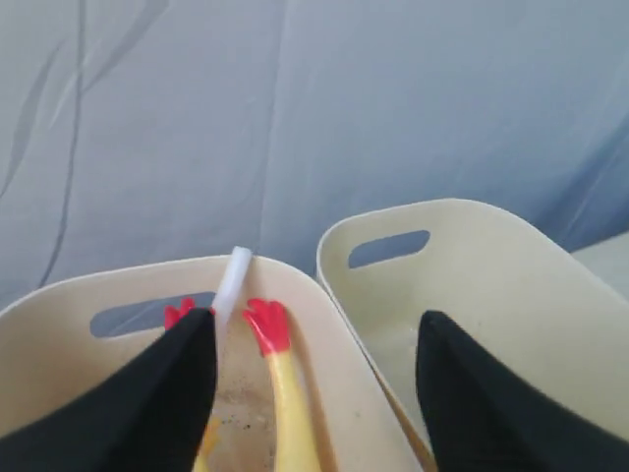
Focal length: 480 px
Prompt: Is the rubber chicken at pixel x=296, y=454 left or right of the gripper, and by how much?
Response: Left: 1.1 cm

Prompt: Please tell me if, in the camera image, the end effector must shift up or down to be aimed at the rubber chicken at pixel x=296, y=454.
Response: Down

Prompt: Report the distance the rubber chicken at pixel x=296, y=454 lies ahead of the fingertips along the gripper's heading.
Response: 10.0 cm

